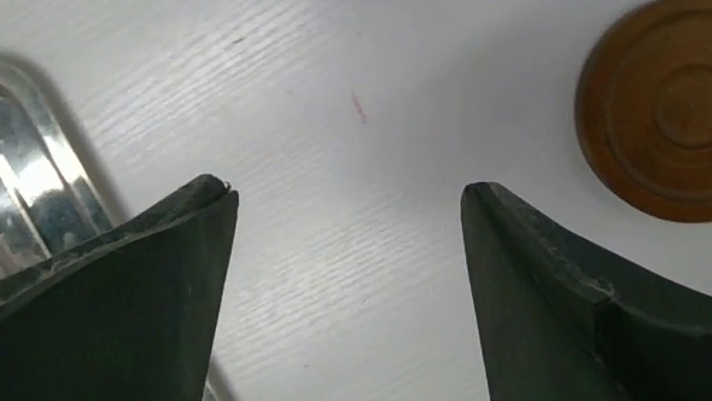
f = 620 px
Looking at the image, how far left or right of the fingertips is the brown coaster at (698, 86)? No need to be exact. Right: 16 centimetres
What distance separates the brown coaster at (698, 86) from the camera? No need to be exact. 29 centimetres
